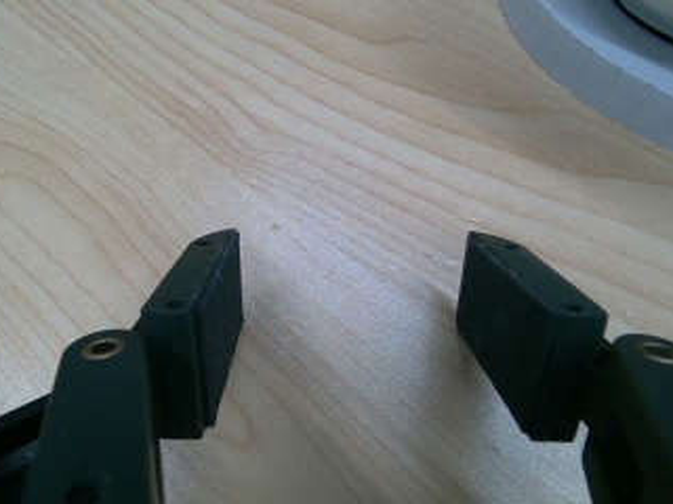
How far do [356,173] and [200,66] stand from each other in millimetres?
68

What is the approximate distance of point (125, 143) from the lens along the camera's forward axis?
0.433ft

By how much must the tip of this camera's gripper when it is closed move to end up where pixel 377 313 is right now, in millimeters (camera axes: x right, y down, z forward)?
(6, 8, -3)

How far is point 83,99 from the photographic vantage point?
140mm

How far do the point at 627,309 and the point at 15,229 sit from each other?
0.156m

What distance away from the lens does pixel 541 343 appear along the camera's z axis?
0.231 ft

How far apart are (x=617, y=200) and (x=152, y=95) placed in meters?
0.141

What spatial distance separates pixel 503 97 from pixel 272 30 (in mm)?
82

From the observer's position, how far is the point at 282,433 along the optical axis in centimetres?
9.5

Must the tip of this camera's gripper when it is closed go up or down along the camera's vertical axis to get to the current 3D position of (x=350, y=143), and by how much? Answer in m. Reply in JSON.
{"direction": "up", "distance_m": 0.038}

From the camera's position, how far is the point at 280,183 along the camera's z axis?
0.417 feet

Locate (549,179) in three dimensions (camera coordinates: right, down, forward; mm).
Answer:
(60, -21, 132)

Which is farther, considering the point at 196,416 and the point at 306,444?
the point at 306,444

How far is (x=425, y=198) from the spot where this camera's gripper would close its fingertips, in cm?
3.3

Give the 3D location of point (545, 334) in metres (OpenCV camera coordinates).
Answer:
(0.031, 0.012, 0.069)

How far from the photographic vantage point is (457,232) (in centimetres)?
12.2

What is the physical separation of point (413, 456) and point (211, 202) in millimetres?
80

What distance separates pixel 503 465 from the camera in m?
0.094

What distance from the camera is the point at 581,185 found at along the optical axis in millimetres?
131

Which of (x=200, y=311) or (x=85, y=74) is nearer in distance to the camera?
(x=200, y=311)

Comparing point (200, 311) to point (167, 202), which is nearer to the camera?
point (200, 311)

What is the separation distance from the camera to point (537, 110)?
14.5 centimetres

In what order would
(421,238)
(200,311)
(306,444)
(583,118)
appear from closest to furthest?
(200,311), (306,444), (421,238), (583,118)

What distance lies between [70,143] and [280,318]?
85 mm

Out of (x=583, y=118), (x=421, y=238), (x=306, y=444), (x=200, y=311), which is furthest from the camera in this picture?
(x=583, y=118)

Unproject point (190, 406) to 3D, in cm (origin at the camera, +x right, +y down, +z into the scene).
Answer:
(-2.2, 2.4, 6.9)

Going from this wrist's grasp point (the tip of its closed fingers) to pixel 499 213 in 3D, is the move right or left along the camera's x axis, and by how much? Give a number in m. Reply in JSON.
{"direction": "right", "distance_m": 0.040}
